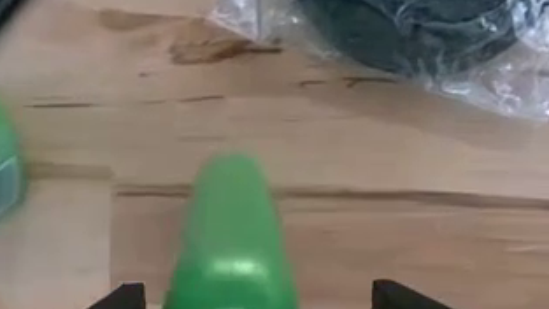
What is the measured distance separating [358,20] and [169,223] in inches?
3.15

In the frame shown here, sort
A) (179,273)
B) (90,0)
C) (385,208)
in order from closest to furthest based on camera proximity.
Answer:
(179,273)
(90,0)
(385,208)

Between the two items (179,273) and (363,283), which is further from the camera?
(363,283)

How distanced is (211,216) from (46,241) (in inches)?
3.06

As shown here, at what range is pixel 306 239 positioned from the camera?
17.8 cm

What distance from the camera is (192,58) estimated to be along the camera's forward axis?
6.41 inches

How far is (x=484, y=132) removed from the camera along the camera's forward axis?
176mm

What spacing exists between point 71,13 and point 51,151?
0.040m

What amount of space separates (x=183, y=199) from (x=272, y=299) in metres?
0.084

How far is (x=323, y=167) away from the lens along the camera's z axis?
17.4cm

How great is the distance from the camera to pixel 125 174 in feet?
0.550

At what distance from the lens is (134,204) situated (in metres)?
0.170

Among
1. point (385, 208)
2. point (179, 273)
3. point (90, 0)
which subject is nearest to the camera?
point (179, 273)

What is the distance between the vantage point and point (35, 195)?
16.6cm

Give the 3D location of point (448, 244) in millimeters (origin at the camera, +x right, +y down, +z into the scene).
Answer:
(54, 29, 183)

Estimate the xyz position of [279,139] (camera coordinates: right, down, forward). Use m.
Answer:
(0.001, -0.004, 0.170)

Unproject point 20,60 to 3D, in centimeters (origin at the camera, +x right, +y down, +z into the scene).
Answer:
(-7.3, -2.7, 15.8)

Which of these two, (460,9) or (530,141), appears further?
(530,141)

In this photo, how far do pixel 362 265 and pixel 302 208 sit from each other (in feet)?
0.091

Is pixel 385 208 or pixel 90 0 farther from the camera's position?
pixel 385 208

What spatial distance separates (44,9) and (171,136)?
0.163 ft

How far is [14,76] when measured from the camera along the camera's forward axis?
0.158 meters

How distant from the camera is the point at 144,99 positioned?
0.537 feet
